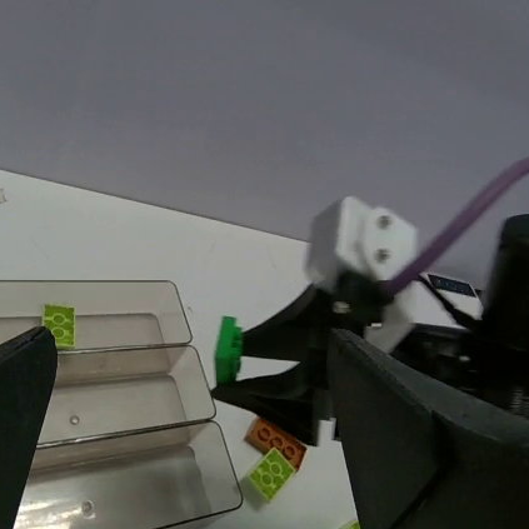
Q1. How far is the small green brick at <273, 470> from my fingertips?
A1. That's about 38.7 cm.

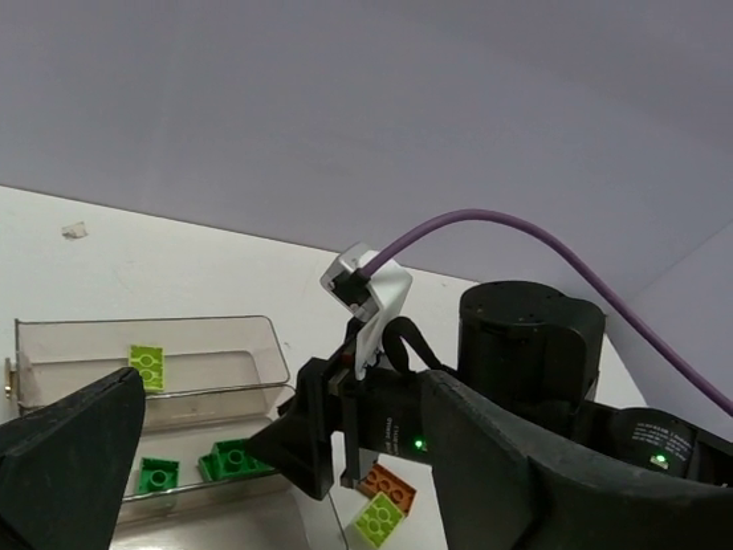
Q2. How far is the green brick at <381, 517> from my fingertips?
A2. That's about 38.1 cm.

